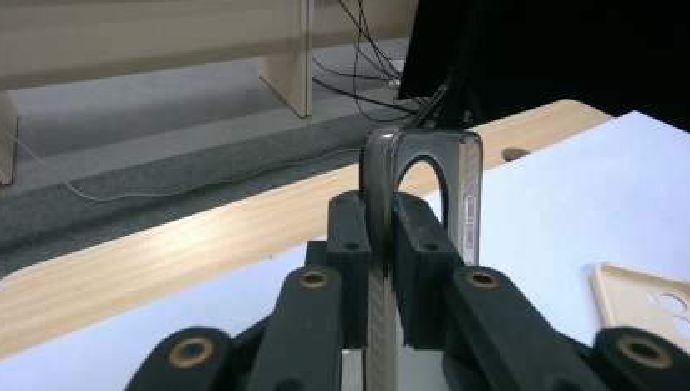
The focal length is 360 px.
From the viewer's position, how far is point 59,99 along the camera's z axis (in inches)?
68.60

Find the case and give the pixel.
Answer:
[426, 192]

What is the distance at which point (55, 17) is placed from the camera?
3.613 ft

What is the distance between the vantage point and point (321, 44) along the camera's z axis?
157.5 centimetres

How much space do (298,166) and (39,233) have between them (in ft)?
2.88

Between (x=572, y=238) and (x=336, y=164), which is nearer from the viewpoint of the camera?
(x=572, y=238)

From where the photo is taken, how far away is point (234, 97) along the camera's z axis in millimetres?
1865

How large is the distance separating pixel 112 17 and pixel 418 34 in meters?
1.06

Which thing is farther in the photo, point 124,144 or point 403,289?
point 124,144

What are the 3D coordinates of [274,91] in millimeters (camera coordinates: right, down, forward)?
(-375, -558, 1938)

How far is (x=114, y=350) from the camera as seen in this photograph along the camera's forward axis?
0.23m

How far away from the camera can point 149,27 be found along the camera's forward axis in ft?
4.04

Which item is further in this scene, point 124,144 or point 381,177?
point 124,144

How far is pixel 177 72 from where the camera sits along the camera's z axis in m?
2.04

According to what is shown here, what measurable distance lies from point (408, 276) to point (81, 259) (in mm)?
329

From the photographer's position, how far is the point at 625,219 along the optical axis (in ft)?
1.19

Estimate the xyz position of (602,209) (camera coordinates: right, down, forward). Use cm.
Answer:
(26.5, 1.5, 37.1)

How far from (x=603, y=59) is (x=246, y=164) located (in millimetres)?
1230
